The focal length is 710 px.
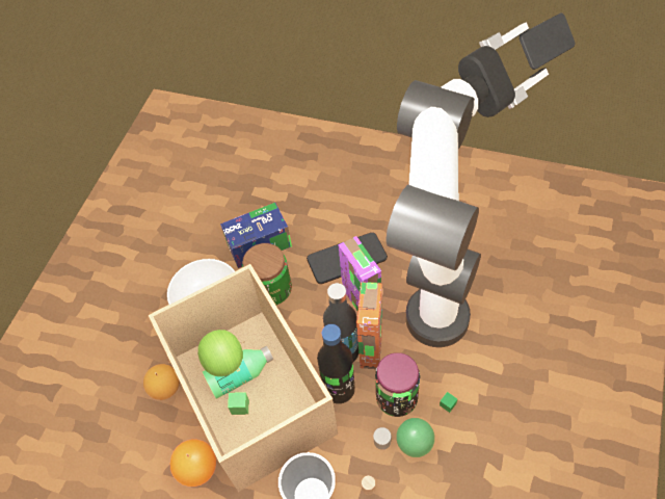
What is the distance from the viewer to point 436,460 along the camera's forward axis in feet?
4.076

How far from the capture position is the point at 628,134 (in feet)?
8.099

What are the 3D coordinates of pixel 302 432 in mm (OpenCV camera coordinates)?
(-49, 305, 1183)

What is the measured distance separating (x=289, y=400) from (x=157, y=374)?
0.246 metres

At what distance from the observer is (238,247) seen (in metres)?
1.431

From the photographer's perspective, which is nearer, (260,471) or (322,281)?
(260,471)

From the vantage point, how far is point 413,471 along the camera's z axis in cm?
123.4

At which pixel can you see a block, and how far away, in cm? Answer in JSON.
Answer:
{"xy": [238, 403], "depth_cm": 127.8}

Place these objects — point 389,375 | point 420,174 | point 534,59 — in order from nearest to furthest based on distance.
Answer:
point 420,174
point 389,375
point 534,59

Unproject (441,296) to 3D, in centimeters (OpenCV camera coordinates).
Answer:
(18.8, 8.2, 122.8)

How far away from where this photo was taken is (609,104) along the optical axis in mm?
2551

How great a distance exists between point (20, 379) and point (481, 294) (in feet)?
3.010

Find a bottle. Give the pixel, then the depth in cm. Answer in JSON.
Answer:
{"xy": [242, 373], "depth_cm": 130.0}

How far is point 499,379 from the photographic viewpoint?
1.316 m

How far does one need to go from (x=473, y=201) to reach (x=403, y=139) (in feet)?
0.764

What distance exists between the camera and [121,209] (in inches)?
62.73

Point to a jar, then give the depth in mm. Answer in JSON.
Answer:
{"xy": [270, 270], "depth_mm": 1348}

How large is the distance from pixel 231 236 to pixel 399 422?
496 millimetres

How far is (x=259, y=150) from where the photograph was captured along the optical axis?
166.5 cm

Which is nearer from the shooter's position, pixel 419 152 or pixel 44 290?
pixel 419 152
